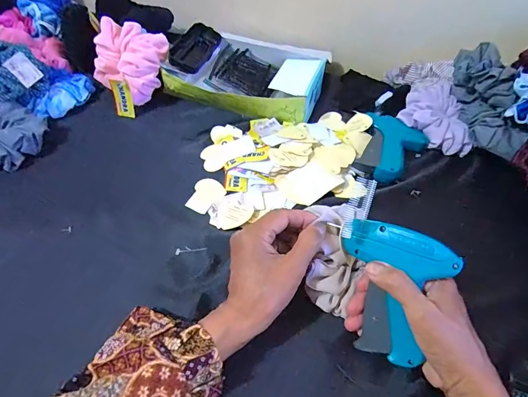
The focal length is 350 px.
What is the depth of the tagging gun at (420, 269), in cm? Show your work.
Opposite edges: (411, 230), (359, 349)
True size ≈ 12.2 cm
Apparent size = √((411 - 359)² + (349 - 230)²) = 130 px
Distance from the camera = focal length · true size / apparent size = 350 · 12.2 / 130 = 32.8 cm
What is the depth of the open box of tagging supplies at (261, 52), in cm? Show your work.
Opposite edges: (162, 64), (319, 92)
True size ≈ 26.0 cm
Apparent size = √((319 - 162)² + (92 - 64)²) = 159 px
Distance from the camera = focal length · true size / apparent size = 350 · 26.0 / 159 = 57.2 cm
